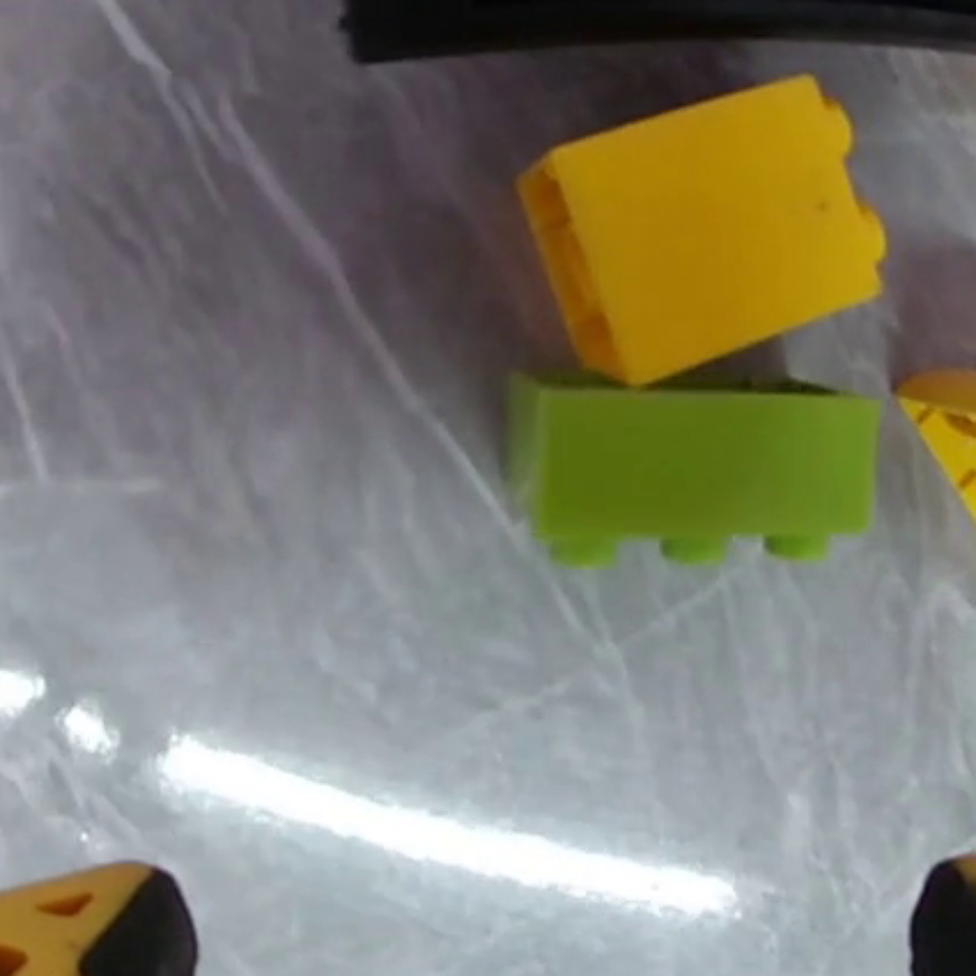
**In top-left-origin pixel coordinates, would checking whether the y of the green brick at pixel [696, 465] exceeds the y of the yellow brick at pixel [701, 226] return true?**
yes

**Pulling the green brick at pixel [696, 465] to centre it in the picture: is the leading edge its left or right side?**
left

